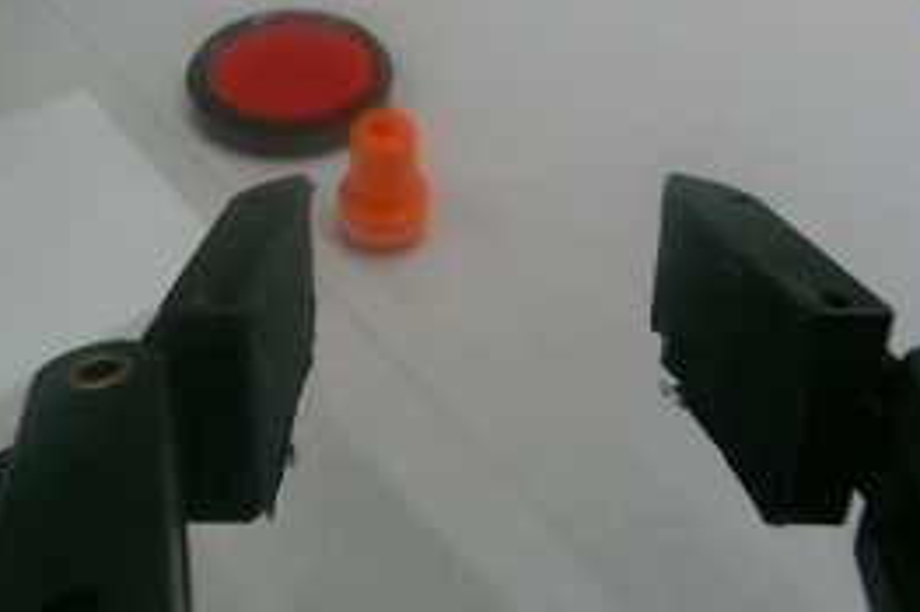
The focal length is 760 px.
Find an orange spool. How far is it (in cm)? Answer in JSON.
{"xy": [386, 190], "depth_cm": 20.5}
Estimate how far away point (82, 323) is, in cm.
19.6
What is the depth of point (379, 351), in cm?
19.3
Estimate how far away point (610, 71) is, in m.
0.282
